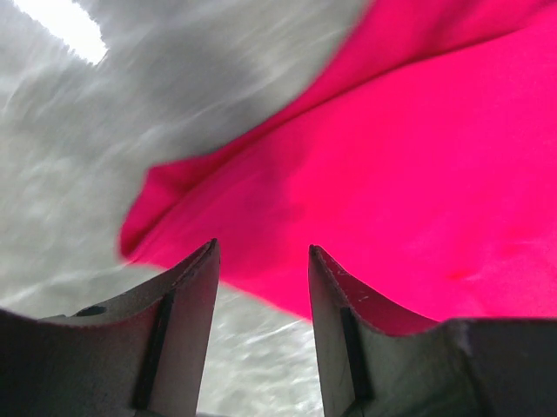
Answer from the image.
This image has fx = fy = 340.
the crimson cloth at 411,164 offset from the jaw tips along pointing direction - 6.3 cm.
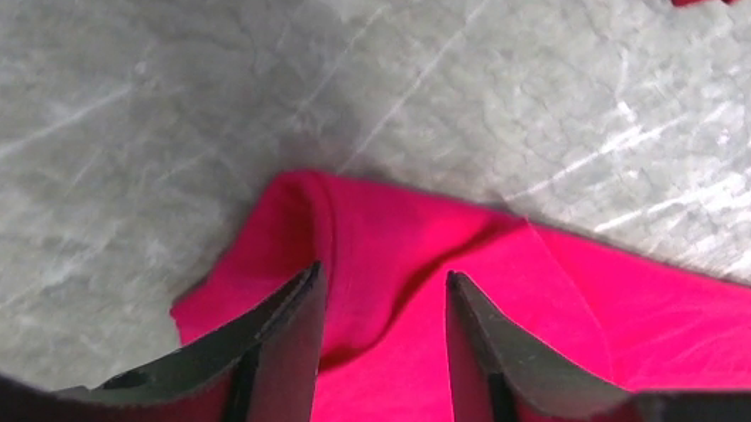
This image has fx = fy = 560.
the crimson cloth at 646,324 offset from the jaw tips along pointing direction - 6.6 cm.
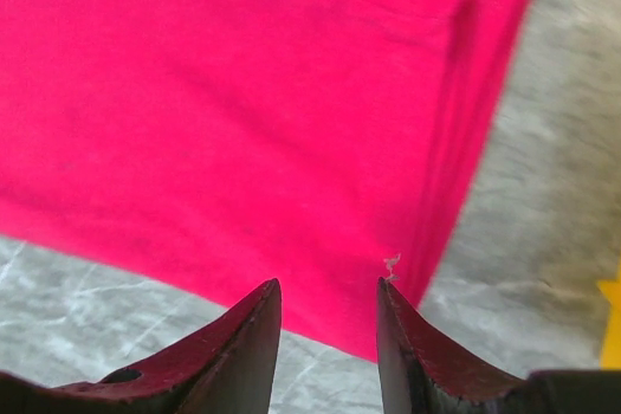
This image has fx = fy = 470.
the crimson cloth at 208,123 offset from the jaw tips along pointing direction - 7.2 cm.
